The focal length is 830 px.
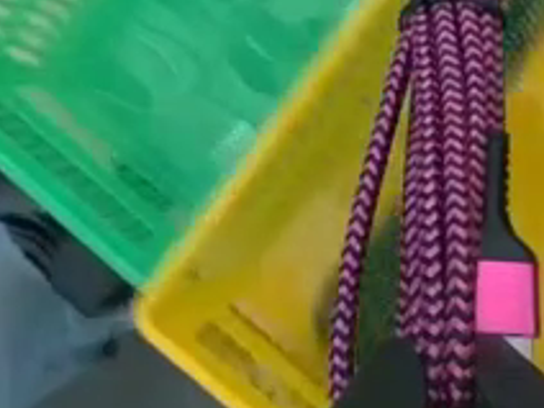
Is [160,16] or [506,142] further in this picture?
[160,16]

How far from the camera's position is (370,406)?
81 mm

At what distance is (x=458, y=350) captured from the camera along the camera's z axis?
0.096 meters

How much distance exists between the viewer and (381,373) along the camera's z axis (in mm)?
91

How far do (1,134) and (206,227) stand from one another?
7.5cm

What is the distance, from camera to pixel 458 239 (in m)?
0.105

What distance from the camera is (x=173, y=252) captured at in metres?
0.242

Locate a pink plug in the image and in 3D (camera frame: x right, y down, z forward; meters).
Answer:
(506, 298), at (0.030, 0.012, 0.103)

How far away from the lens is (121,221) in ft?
0.866

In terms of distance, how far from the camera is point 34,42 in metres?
0.308

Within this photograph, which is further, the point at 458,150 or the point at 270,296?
the point at 270,296

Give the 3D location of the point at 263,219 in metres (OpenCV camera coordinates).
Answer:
(-0.002, 0.005, 0.262)

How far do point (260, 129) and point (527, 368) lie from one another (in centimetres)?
20.9

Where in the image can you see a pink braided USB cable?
(442, 70)

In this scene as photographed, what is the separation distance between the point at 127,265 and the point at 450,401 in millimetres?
167

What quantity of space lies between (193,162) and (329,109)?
2.83 inches

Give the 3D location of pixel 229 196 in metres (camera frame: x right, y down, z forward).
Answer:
(-0.011, -0.002, 0.237)

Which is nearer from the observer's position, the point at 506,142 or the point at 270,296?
the point at 506,142

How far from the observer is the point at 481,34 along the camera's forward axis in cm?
12.0
